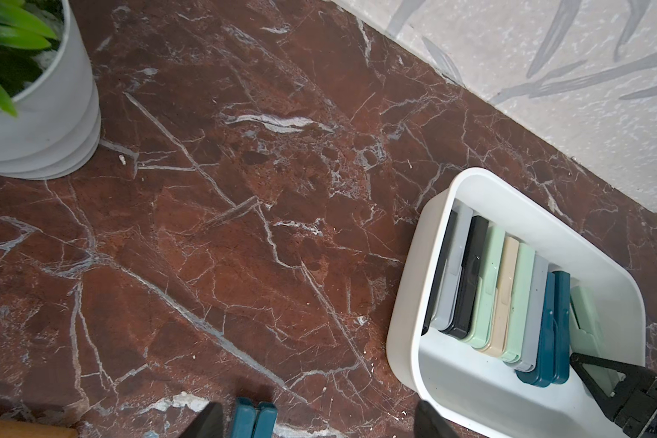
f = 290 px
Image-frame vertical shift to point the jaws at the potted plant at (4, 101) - up
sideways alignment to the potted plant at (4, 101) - 6.0 inches left
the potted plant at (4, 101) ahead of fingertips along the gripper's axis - 3.7 inches
